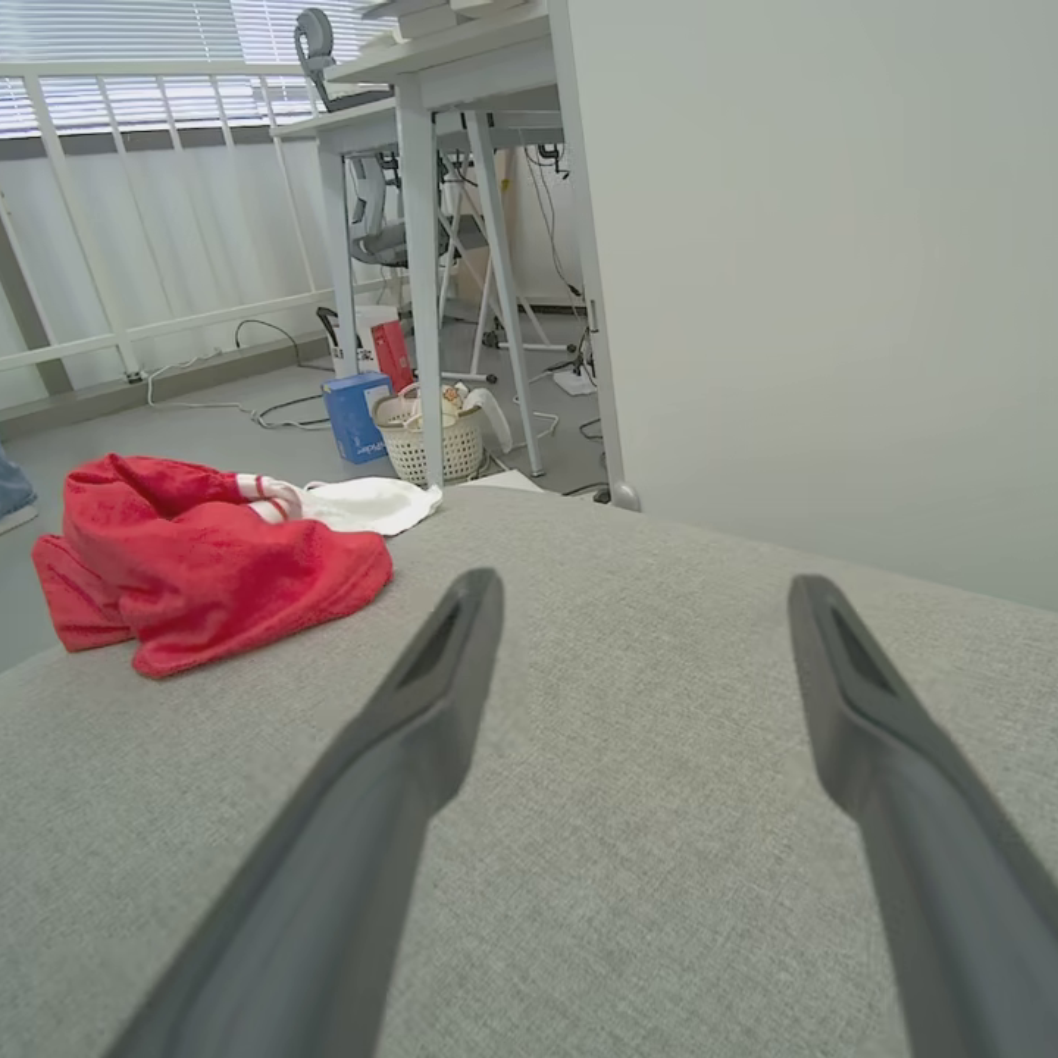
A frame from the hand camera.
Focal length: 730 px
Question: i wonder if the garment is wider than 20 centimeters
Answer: Nope.

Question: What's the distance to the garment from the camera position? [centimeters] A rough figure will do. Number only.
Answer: 34

